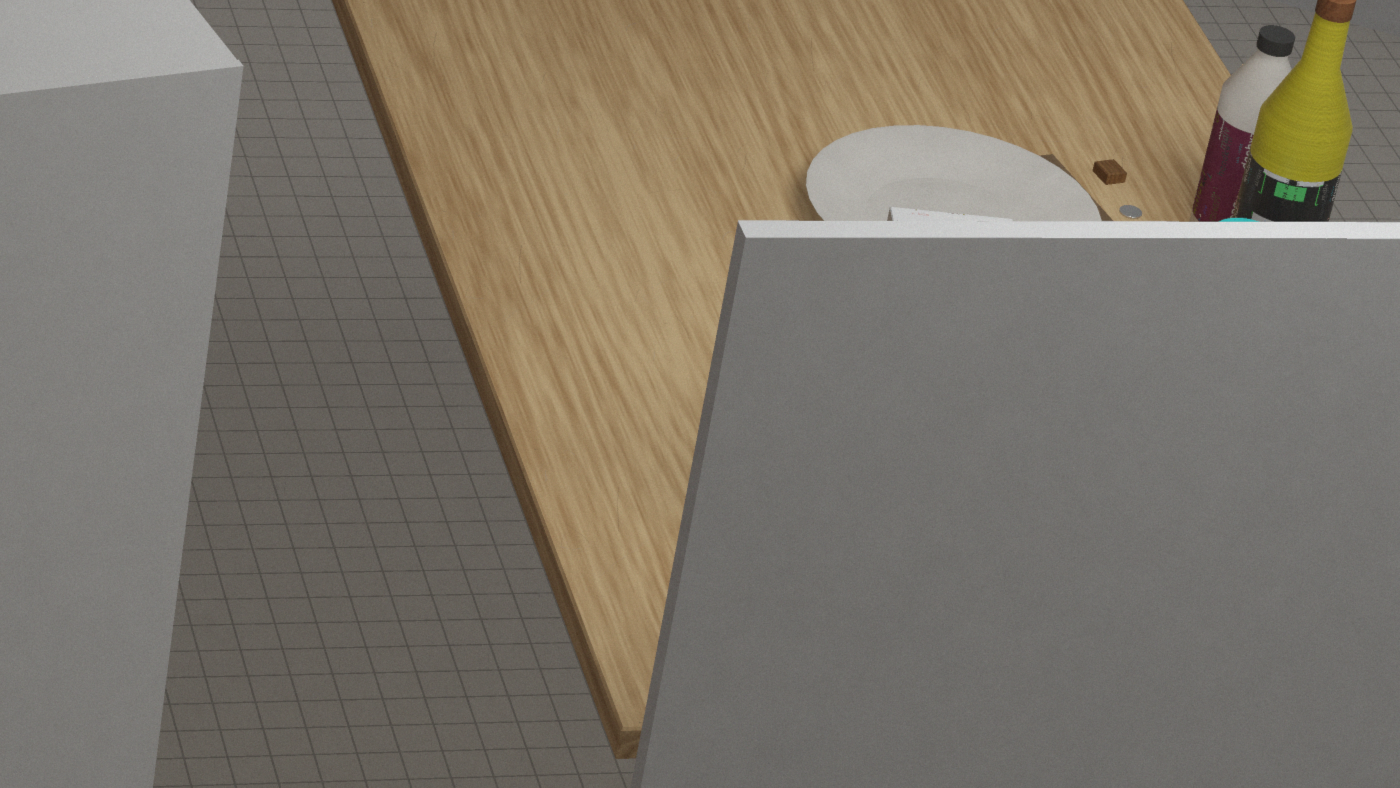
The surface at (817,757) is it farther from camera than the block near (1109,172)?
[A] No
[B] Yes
A

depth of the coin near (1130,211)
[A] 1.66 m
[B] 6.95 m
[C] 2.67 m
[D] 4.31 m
D

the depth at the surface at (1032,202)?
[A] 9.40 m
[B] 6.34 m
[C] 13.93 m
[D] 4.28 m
D

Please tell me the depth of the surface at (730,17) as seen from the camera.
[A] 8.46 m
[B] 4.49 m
B

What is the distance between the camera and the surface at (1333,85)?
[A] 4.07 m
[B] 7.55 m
A

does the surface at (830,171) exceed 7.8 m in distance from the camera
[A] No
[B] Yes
A

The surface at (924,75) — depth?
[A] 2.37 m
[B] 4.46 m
B

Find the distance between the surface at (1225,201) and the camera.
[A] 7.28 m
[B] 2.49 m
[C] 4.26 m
C

